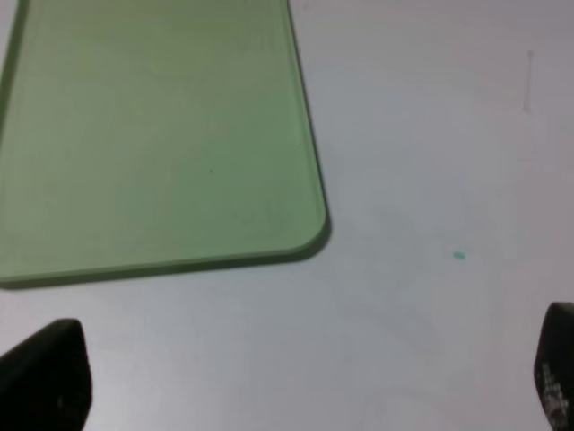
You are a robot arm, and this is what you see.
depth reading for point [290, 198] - 0.434 metres
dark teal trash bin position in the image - not in the image
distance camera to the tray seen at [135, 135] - 0.472 metres
